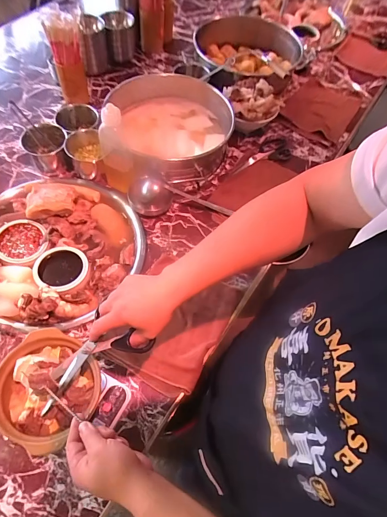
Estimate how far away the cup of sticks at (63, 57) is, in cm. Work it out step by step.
Opposite edges: (58, 10), (72, 104)
Real size ~ 27.3 cm
Size in the image = sqrt((72 - 58)**2 + (104 - 10)**2) = 95 px
Focal length ~ 310 px
Distance = focal length * real size / size in the image = 310 * 27.3 / 95 = 89.1 cm
